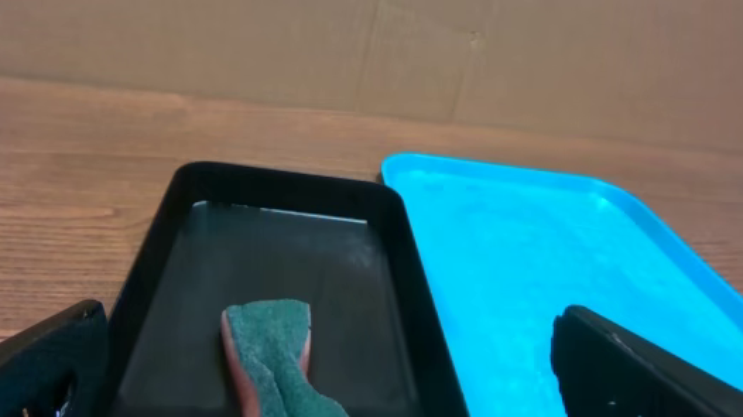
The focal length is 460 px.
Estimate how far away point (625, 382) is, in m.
0.07
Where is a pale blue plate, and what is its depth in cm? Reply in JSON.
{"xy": [543, 241], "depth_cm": 44.0}
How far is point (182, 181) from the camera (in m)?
0.37
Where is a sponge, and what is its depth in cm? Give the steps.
Location: (266, 327)
Edges: (233, 377), (308, 355)
Size in the image = sqrt((308 - 233)^2 + (377 - 355)^2) = 78 px
Actual size: about 4.3 cm
Distance from the camera = focal length * actual size / size in the image = 460 * 4.3 / 78 = 25.4 cm
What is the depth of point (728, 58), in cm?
67.9
